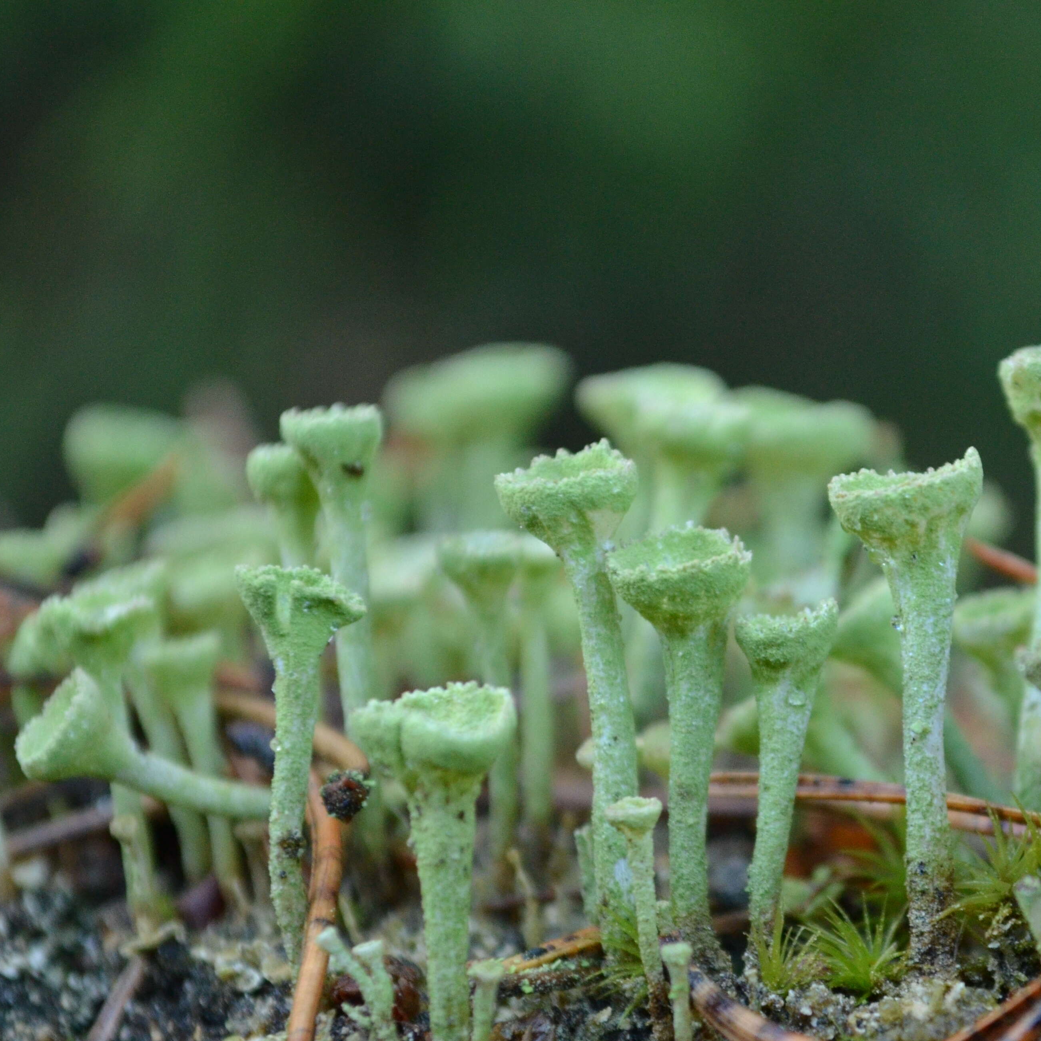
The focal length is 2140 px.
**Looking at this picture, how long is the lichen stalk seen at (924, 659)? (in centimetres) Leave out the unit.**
1.8

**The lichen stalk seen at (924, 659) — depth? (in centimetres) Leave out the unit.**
7.6

